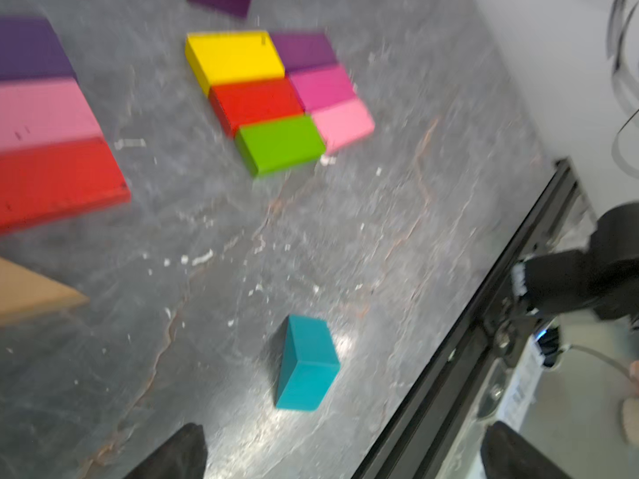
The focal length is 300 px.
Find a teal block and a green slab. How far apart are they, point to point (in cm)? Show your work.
Teal block: pixel (311, 362), depth ≈ 17.8 cm
Green slab: pixel (275, 145), depth ≈ 21.0 cm
Gap in the image plane ≈ 13.7 cm
Depth gap = 21.0 - 17.8 = 3.2 cm
Distance = sqrt(gap in the image plane^2 + depth gap^2) = sqrt(13.7^2 + 3.2^2) = 14.1 cm
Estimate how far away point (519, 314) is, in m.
0.332
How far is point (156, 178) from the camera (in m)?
0.179
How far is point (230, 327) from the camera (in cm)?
18.5
